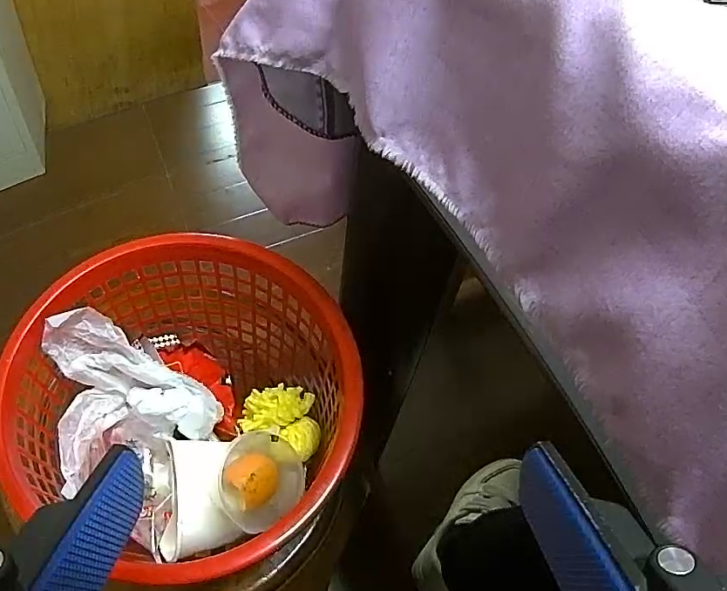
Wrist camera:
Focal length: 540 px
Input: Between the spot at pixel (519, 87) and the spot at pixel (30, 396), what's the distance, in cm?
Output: 30 centimetres
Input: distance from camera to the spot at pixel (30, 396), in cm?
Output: 27 centimetres
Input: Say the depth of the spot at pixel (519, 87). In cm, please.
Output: 16 centimetres
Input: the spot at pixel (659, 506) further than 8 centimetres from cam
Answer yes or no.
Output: Yes
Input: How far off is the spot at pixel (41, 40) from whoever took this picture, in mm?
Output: 1185 millimetres
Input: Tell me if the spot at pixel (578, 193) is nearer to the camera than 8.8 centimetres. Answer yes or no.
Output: No
